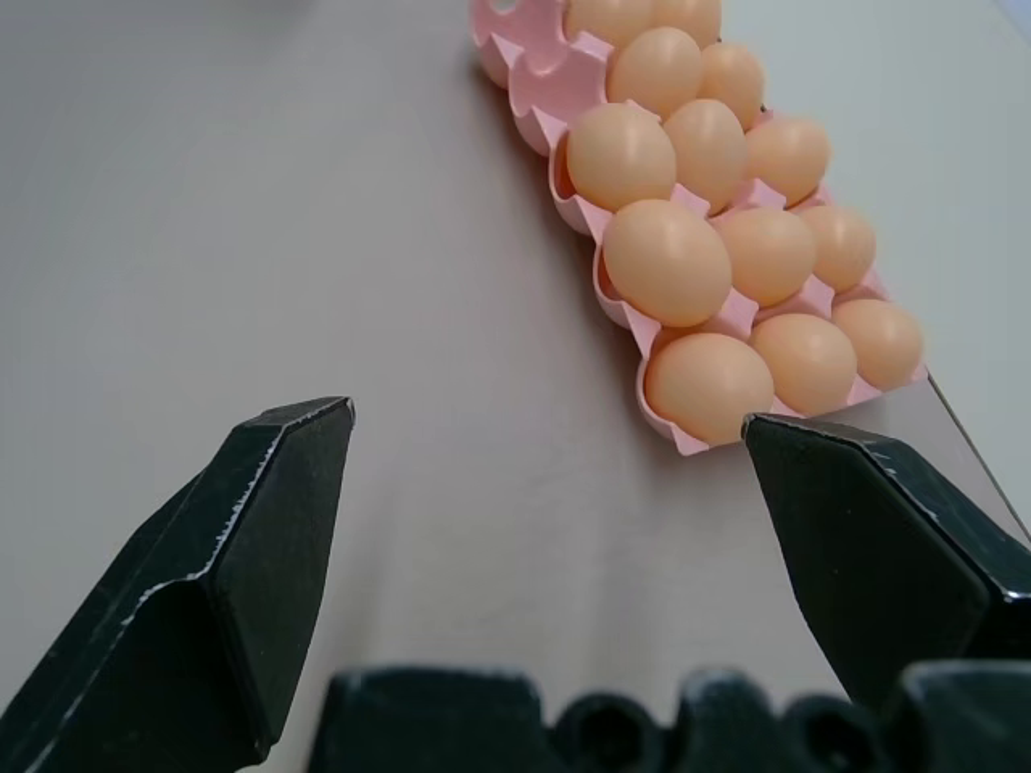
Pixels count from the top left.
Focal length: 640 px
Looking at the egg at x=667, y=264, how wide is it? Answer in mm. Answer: 47 mm
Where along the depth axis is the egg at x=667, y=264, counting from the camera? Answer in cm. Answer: 20.8 cm
